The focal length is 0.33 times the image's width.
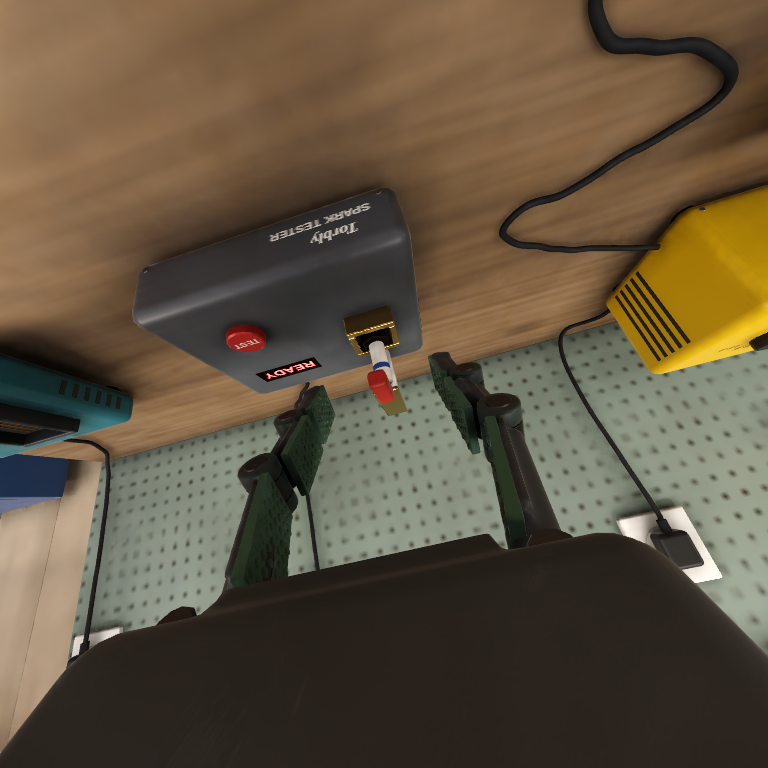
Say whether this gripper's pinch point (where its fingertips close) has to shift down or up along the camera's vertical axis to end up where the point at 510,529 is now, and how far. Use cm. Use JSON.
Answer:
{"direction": "down", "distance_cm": 2.5}

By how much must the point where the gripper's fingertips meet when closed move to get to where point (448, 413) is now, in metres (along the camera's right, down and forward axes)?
(0.114, 0.042, 0.322)

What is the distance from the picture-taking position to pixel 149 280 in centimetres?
20.0

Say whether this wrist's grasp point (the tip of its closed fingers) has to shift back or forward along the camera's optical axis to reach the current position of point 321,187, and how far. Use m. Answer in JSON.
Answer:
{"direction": "forward", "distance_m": 0.025}

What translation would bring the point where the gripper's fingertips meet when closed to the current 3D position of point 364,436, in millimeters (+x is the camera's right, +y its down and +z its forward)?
(-32, 84, 335)

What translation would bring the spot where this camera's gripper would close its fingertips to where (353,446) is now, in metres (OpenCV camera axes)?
(-0.052, 0.101, 0.332)

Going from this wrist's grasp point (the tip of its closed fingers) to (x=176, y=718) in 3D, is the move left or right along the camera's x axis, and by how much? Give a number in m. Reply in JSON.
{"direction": "left", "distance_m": 0.022}

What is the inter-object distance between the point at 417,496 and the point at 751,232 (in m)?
0.462

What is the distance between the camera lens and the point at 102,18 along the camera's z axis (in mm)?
118

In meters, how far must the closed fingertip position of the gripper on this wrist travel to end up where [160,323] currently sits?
0.162

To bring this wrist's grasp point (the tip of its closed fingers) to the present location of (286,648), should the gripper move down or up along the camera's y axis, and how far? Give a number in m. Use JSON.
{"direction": "down", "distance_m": 0.025}

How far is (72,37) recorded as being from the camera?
120 millimetres

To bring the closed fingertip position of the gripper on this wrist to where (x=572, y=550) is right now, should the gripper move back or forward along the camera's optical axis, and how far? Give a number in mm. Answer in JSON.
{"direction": "back", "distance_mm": 131}

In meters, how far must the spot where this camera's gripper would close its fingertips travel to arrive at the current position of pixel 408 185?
0.159

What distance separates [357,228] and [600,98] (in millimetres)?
177

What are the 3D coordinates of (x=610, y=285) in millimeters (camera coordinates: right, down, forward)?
(309, -134, 388)

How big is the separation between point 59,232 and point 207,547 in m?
0.490

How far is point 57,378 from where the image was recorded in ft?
0.952

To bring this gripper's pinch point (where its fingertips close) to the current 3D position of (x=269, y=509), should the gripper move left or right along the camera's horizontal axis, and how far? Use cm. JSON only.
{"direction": "left", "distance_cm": 3.8}

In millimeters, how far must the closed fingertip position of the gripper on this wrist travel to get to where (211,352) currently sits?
160
